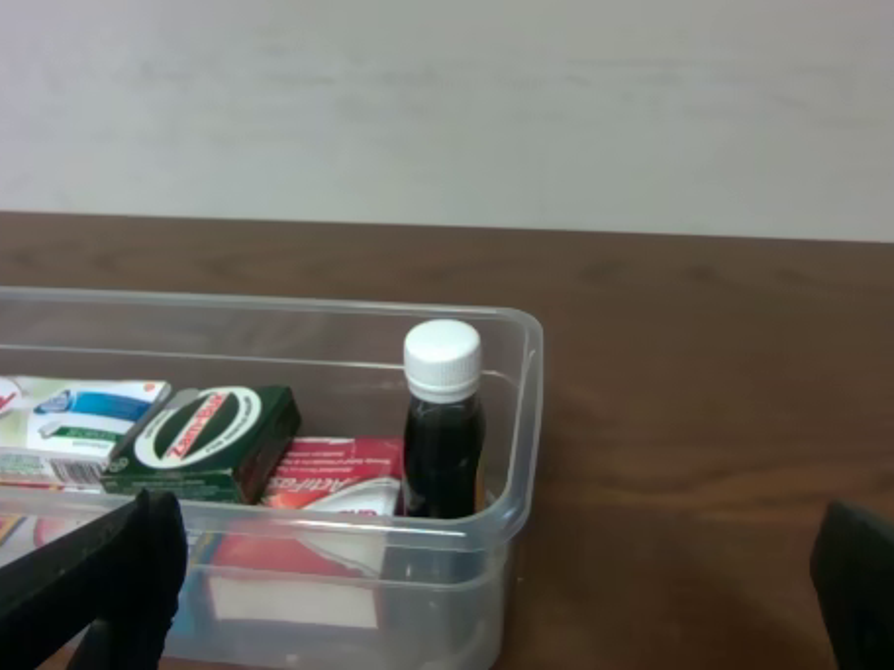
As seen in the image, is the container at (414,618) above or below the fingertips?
Below
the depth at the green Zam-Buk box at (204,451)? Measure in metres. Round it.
Approx. 0.27 meters
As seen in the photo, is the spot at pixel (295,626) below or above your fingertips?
Below
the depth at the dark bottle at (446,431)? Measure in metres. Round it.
Approx. 0.25 meters
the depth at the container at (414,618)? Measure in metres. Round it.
Approx. 0.23 meters
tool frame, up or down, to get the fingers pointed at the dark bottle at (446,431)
Down
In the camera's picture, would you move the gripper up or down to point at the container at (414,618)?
Down
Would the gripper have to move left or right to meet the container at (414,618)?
Left
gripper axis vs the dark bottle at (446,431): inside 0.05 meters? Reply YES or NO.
NO
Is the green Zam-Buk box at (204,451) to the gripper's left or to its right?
Left
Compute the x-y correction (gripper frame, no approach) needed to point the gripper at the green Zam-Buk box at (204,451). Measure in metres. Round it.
Left by 0.13 meters and down by 0.09 meters
